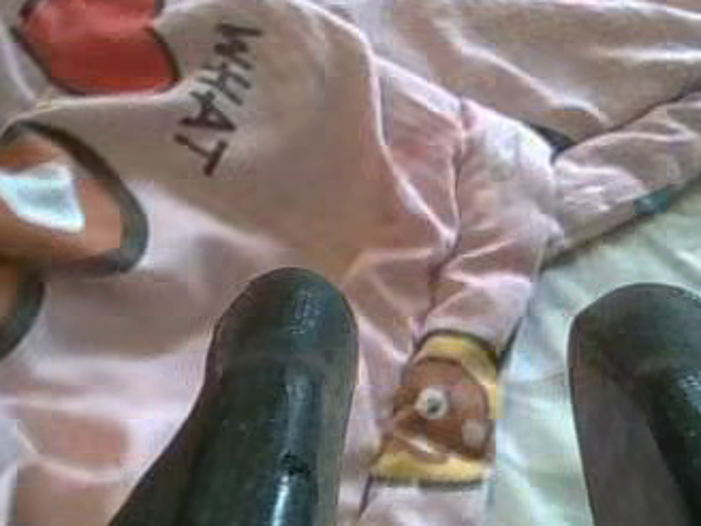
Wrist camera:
At what distance from the camera does pixel (x=644, y=238) appear in cm? Tell me briefly. About 46.1 cm.
So how far is pixel (x=18, y=285) from pixel (x=347, y=131) in cm? Tell me briefly. Close to 15.3 cm.
What depth does the camera see pixel (x=50, y=484) at in cm? Answer in a sentence. It's roughly 27.6 cm from the lens.
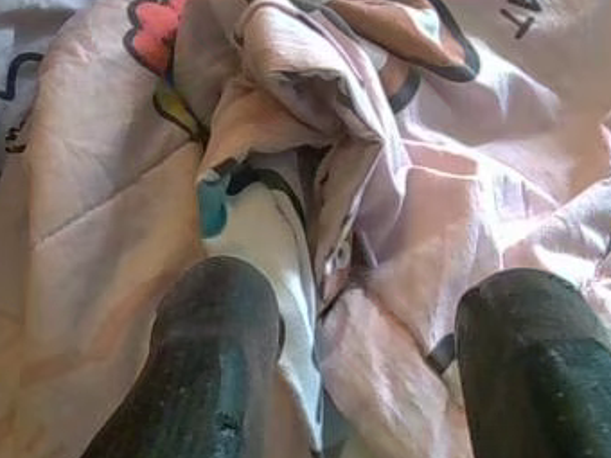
At what distance from the camera does pixel (x=527, y=234) appear in cm? Tell me briefly. About 37.6 cm.
So how far is pixel (x=568, y=164) from pixel (x=527, y=234) in cm? Tell me briefly. Close to 7.5 cm.
What depth does the camera see pixel (x=175, y=268) at in cm? Answer in a sentence. It's roughly 32.8 cm from the lens.
